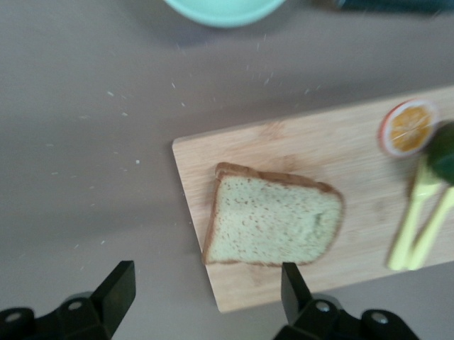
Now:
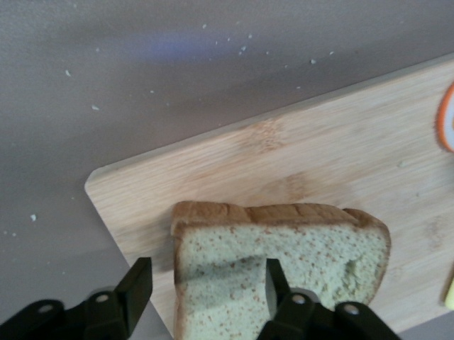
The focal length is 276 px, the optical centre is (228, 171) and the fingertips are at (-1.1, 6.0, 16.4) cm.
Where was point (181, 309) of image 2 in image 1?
[213, 226]
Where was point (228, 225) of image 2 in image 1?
[246, 177]
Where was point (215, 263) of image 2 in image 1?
[236, 199]
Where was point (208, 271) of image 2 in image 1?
[232, 204]
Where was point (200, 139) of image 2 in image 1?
[237, 127]
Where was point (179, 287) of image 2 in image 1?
[214, 210]
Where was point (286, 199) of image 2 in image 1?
[282, 170]
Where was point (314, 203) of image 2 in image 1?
[300, 175]
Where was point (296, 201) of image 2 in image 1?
[288, 172]
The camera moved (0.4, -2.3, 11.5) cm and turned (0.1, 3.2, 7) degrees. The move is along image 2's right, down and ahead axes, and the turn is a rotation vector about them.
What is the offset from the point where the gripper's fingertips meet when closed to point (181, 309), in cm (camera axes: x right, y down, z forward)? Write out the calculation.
In image 1: (213, 226)
Lens distortion: small
With the camera's turn undone = (213, 226) rotated by (-0.1, -3.2, -7) degrees = (204, 229)
Parallax in y = 229 - 309 = -80 px
Pixels from centre = 229 - 171 = 58 px
Depth = (focal length * move down - pixels from centre * move ahead) / parallax = (276 * (-2.3) - 58 * 11.5) / (-80) = (-634.8 - 667) / (-80) = -1301.8 / (-80) = 16.3 cm
Right of the camera ≈ -2.8 cm
Down from the camera ≈ 8.4 cm
From the fingertips = (right, down, depth) - fingertips = (-2.8, 8.4, 16.3) - (-1.1, 6.0, 16.4) = (-1.7, 2.4, -0.1) cm
Between the fingers? no
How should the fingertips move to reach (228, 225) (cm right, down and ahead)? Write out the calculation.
In image 1: (246, 177)
Lens distortion: small
With the camera's turn undone = (246, 177) rotated by (-0.1, -3.2, -7) degrees = (231, 176)
Parallax in y = 176 - 225 = -49 px
Pixels from centre = 176 - 171 = 5 px
Depth = (focal length * move down - pixels from centre * move ahead) / parallax = (276 * (-2.3) - 5 * 11.5) / (-49) = (-634.8 - 57.5) / (-49) = -692.3 / (-49) = 14.1 cm
Right of the camera = (x - centre x) * depth / focal length = (228 - 228) * 14.1 / 276 = 0.0 cm
Down from the camera = (y - centre y) * depth / focal length = (225 - 171) * 14.1 / 276 = 2.8 cm
From the fingertips = (right, down, depth) - fingertips = (0.0, 2.8, 14.1) - (-1.1, 6.0, 16.4) = (1.1, -3.2, -2.3) cm
Between the fingers? no
